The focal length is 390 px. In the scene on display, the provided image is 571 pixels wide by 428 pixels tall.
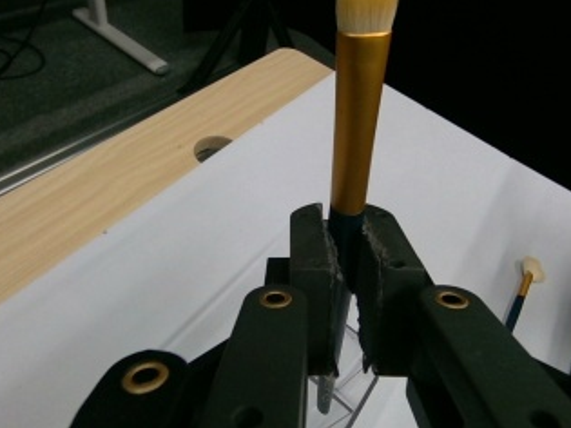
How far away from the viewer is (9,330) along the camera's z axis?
0.259 meters

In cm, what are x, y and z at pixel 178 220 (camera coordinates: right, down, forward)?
(-8.9, 0.5, 33.5)

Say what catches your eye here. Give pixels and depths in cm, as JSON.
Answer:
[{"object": "upright gold-handled brush", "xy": [359, 122], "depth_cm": 7.7}]

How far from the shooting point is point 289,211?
1.191 feet

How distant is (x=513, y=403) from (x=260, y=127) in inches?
15.75

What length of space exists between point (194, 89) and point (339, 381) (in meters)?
1.393

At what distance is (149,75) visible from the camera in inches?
60.13

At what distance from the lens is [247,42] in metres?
1.568

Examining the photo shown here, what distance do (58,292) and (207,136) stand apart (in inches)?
8.62

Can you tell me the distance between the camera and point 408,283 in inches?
3.02

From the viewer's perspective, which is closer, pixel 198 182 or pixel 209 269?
pixel 209 269

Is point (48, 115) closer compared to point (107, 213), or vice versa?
point (107, 213)

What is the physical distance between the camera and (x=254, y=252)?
1.078 feet

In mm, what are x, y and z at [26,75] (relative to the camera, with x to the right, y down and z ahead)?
(-900, -483, 1402)

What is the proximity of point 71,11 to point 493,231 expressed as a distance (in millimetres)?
1900

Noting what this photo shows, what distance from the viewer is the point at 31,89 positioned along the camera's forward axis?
1363 millimetres

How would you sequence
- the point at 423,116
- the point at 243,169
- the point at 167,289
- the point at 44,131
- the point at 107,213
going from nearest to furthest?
the point at 167,289 → the point at 107,213 → the point at 243,169 → the point at 423,116 → the point at 44,131

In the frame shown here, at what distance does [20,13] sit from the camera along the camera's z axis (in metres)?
1.600
